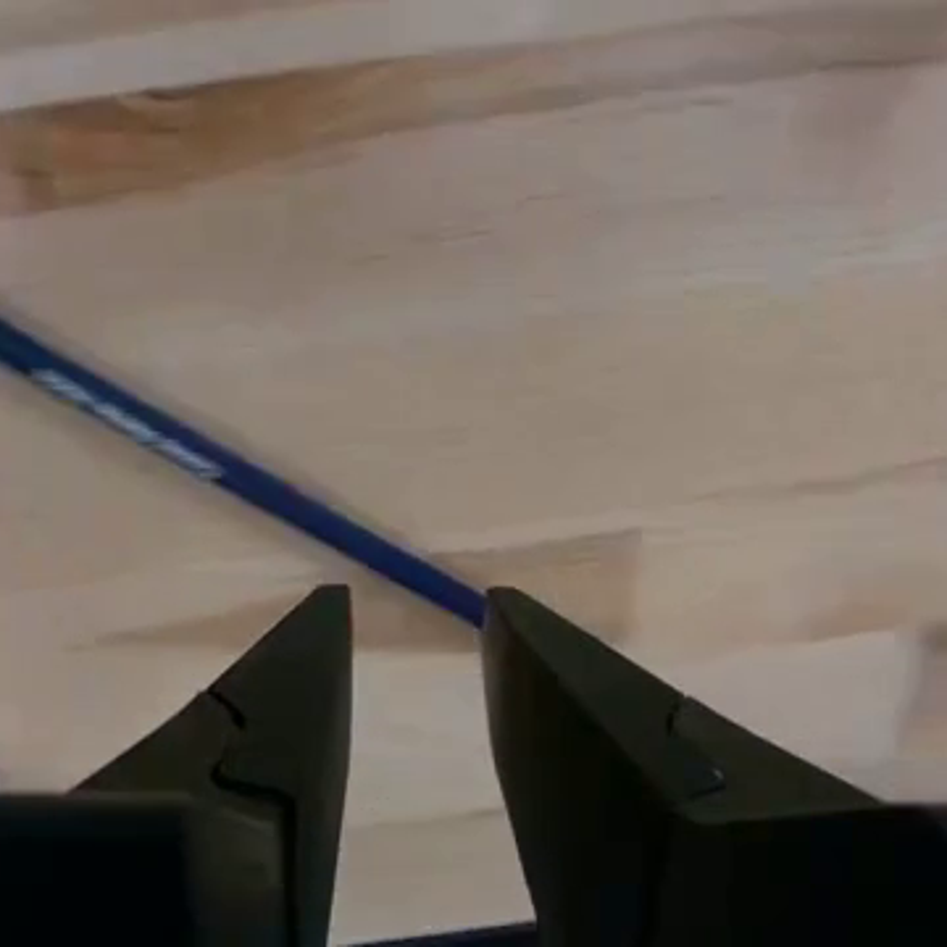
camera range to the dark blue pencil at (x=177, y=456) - 16.0 centimeters
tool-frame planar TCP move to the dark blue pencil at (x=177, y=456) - 4.3 centimeters to the left, 0.5 centimeters up
